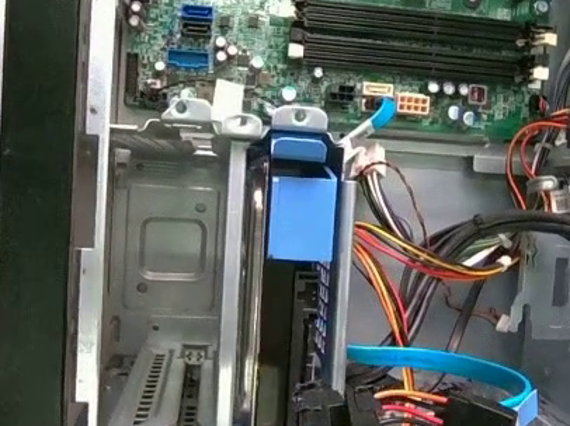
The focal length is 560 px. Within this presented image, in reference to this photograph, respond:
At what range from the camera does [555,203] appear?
12.05 inches

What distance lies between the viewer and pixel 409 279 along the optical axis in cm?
29.4

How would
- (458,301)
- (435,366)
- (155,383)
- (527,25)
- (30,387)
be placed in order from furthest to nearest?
1. (458,301)
2. (527,25)
3. (155,383)
4. (435,366)
5. (30,387)

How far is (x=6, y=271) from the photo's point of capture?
150 millimetres

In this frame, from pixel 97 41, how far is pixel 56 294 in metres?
0.072

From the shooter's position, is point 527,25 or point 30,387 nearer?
point 30,387

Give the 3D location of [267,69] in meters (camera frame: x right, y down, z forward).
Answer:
(-0.010, -0.081, 0.310)

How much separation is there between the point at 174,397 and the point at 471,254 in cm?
17.6

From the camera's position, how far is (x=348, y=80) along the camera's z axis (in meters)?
0.316

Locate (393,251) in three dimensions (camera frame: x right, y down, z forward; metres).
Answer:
(0.053, 0.019, 0.269)

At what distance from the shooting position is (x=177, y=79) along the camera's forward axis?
303mm

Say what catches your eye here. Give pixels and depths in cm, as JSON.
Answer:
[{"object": "disk", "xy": [294, 321], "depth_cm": 18.3}]

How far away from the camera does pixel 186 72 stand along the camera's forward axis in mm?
304

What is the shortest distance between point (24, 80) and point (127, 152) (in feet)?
0.557

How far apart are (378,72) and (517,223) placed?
0.114 m

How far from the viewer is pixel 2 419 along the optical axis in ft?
0.500

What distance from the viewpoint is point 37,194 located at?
15.0 centimetres

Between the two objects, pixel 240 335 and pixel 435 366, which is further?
pixel 435 366
